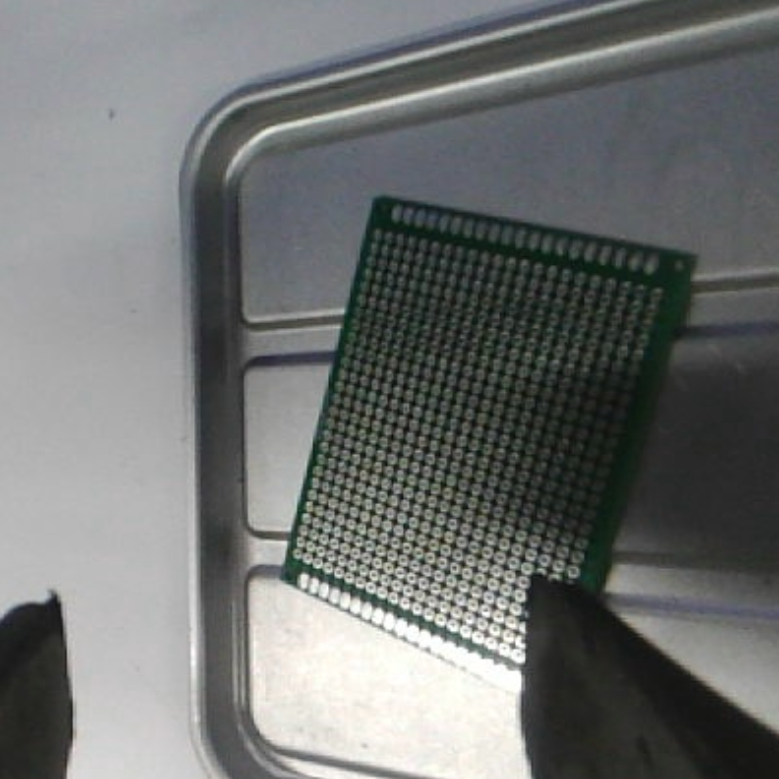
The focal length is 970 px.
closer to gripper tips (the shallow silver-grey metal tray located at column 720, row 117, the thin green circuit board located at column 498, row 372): The thin green circuit board.
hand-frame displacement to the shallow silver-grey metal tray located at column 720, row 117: Right: 2.6 inches, up: 2.3 inches, forward: 2.5 inches.
